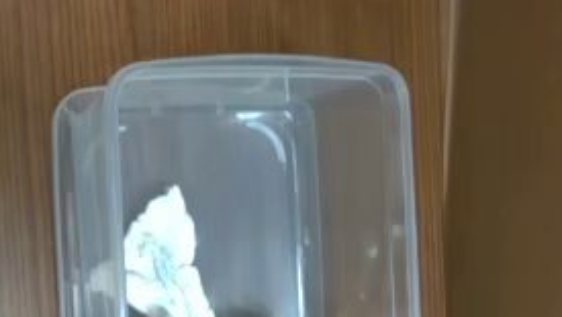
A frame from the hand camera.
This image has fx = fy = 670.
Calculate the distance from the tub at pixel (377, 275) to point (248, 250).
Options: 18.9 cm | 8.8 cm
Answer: 8.8 cm
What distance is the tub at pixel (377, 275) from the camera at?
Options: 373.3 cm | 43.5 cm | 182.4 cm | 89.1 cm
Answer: 43.5 cm
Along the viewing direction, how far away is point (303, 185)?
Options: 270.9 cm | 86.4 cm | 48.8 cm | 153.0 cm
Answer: 48.8 cm
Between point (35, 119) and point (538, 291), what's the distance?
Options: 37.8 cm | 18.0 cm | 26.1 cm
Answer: 37.8 cm
